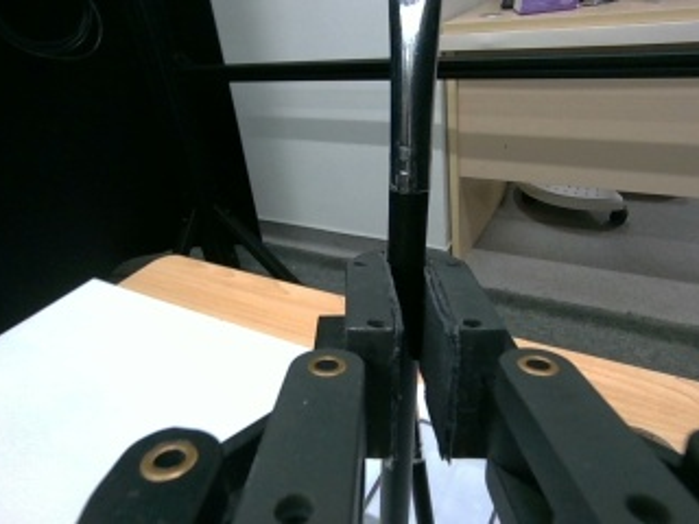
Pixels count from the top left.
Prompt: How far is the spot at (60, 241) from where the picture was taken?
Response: Approx. 124.6 centimetres

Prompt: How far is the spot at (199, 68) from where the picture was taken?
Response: Approx. 125.5 centimetres

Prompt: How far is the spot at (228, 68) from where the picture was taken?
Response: Approx. 119.8 centimetres

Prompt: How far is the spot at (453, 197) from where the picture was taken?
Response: Approx. 144.4 centimetres

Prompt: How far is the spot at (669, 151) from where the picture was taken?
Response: Approx. 110.8 centimetres

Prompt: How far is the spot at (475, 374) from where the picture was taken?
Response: Approx. 7.7 centimetres

